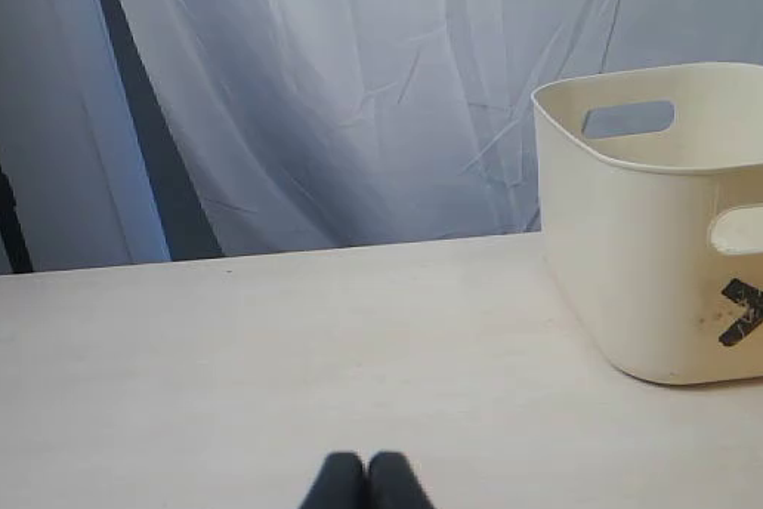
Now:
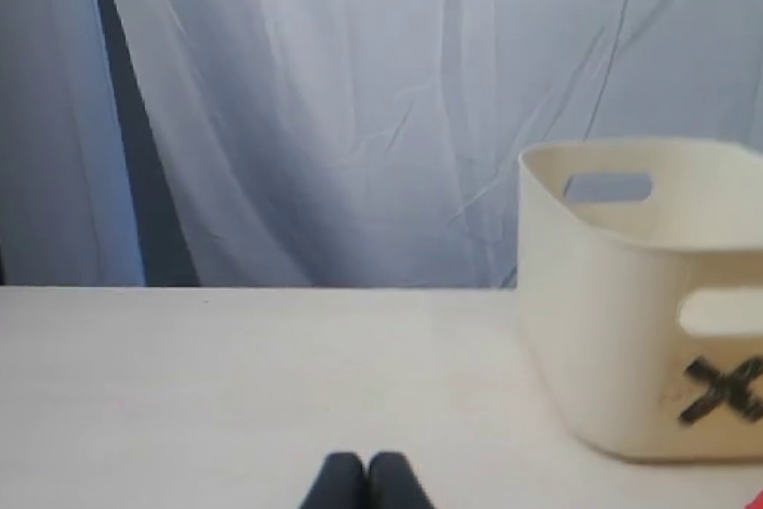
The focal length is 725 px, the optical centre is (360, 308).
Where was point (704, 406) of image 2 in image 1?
[745, 325]
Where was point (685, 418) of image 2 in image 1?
[726, 338]
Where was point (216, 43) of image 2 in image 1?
[215, 9]
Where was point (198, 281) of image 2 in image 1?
[221, 252]
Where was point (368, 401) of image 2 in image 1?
[402, 353]
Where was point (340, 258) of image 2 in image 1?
[360, 216]
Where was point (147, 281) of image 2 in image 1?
[171, 256]
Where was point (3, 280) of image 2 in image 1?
[30, 267]
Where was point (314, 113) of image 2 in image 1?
[320, 71]
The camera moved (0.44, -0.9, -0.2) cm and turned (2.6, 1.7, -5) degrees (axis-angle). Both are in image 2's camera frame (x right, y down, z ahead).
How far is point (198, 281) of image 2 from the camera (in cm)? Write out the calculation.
Match in image 1: (221, 252)
Lens distortion: small
With the camera's turn undone = (221, 252) rotated by (-2.6, -1.7, 5) degrees = (203, 272)
Parallax in y = 272 - 281 = -9 px, too small to triangulate
Depth: about 102.6 cm
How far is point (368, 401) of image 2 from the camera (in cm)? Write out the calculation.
Match in image 1: (402, 353)
Lens distortion: small
With the camera's turn undone = (402, 353) rotated by (-2.6, -1.7, 5) degrees = (375, 389)
Parallax in y = 389 - 401 = -12 px
Pixels from centre = 389 - 308 = 81 px
Depth = (focal length * move down - pixels from centre * move ahead) / parallax = (725 * (-0.9) - 81 * (-0.2)) / (-12) = (-652.5 - (-16.2)) / (-12) = -636.3 / (-12) = 53.0 cm
